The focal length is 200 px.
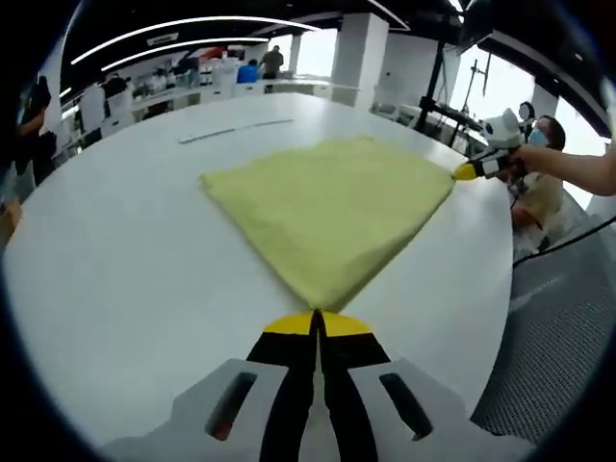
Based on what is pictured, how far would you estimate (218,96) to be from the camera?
66.72 inches

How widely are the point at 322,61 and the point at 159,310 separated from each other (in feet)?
19.209

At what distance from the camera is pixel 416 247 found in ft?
0.613

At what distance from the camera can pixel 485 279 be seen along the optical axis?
16.1cm

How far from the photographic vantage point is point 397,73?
3535 mm

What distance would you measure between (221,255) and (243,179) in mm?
116

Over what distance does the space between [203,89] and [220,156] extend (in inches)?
87.42

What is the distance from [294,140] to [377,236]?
0.269 m

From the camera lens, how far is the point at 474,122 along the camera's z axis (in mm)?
540

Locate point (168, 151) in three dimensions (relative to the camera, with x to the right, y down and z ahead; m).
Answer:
(-0.289, -0.149, 0.303)

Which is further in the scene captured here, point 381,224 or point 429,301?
point 381,224

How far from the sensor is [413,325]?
12.7cm

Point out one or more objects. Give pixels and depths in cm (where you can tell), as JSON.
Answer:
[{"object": "white round table", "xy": [125, 260]}, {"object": "yellow garment", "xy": [331, 207], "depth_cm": 21.4}, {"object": "cable", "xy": [577, 238]}, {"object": "seated person", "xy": [543, 184]}]

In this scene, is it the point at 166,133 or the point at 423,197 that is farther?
the point at 166,133

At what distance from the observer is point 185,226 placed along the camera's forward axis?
0.172 m

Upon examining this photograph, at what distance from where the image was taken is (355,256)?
0.169m

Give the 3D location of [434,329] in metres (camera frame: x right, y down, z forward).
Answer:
(0.090, 0.078, 0.124)

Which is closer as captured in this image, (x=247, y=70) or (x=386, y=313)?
(x=386, y=313)
